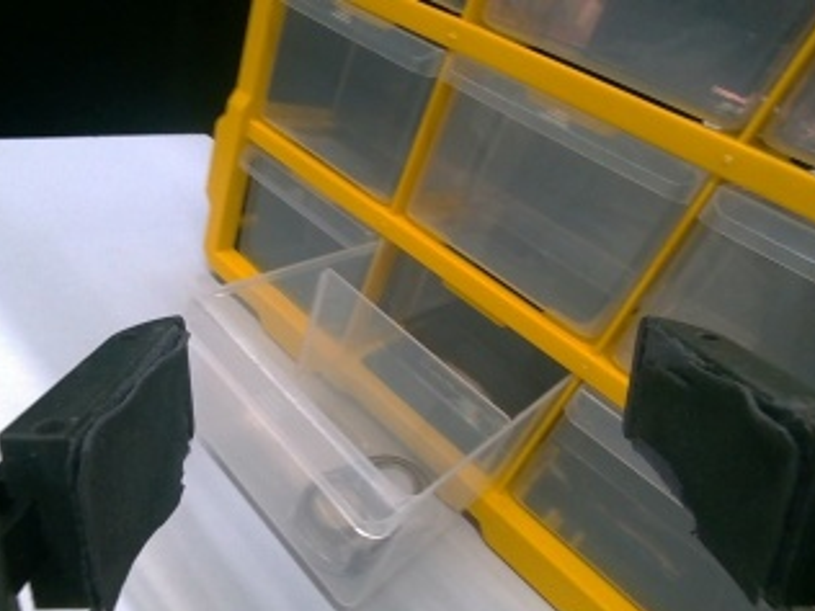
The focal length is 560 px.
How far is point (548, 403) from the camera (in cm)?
24.0
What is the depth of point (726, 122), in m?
0.193
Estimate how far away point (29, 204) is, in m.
0.411
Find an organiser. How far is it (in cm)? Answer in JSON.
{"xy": [550, 197], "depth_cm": 23.7}
